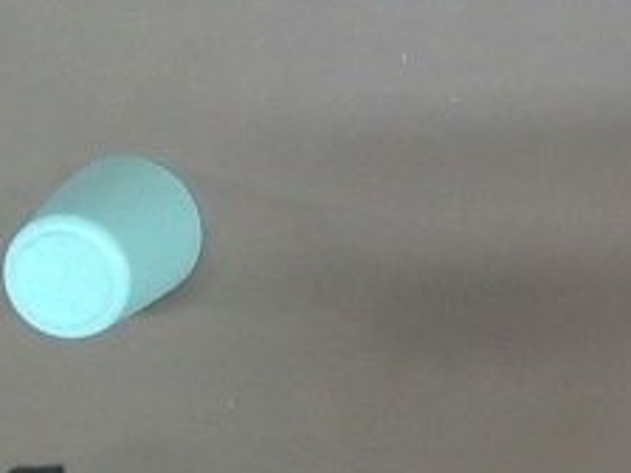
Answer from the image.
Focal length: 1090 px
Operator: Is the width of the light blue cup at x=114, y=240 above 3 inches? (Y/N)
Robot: N.
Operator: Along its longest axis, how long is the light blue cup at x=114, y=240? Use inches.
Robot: Best guess, 3.9 inches.
